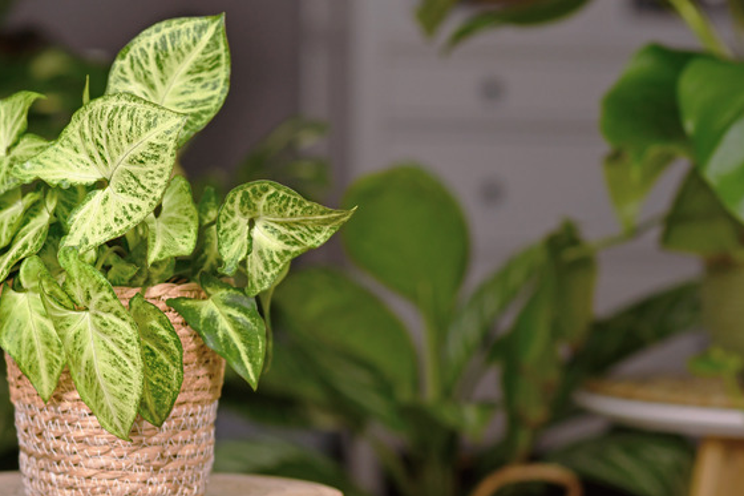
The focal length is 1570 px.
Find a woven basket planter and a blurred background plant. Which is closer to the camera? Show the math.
Woven basket planter: pixel (109, 459), depth ≈ 96.8 cm
Blurred background plant: pixel (459, 354), depth ≈ 166.2 cm
Comparison: 96.8 < 166.2
Closer: woven basket planter
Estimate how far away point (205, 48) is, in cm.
97.8
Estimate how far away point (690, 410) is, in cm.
133.5
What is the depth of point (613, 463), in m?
1.572
